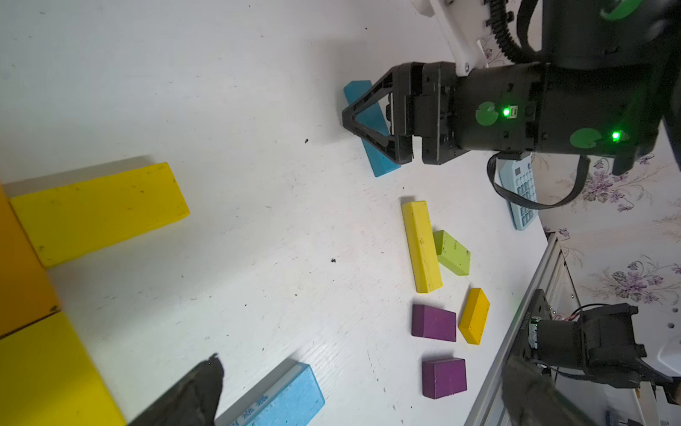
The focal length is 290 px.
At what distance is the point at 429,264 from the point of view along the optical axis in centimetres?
29.9

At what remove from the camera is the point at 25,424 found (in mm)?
121

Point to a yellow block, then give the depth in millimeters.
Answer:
(98, 213), 145 millimeters

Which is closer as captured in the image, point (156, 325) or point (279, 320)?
point (156, 325)

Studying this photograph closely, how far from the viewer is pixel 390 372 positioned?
0.26 metres

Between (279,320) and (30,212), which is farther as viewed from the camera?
(279,320)

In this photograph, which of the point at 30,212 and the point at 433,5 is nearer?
the point at 30,212

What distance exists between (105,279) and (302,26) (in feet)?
0.79

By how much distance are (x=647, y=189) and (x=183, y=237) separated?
78.5 centimetres

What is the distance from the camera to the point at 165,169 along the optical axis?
165 millimetres

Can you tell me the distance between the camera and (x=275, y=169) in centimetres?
22.4

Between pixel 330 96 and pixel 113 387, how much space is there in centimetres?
24.3

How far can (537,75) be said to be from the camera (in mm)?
163

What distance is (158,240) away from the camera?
0.556ft

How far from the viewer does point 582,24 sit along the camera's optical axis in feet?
0.41

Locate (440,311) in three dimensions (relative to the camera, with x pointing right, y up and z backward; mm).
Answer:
(106, -96, -296)

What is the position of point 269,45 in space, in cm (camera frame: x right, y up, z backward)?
(-5.7, 13.0, -24.3)

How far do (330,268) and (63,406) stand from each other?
6.13 inches
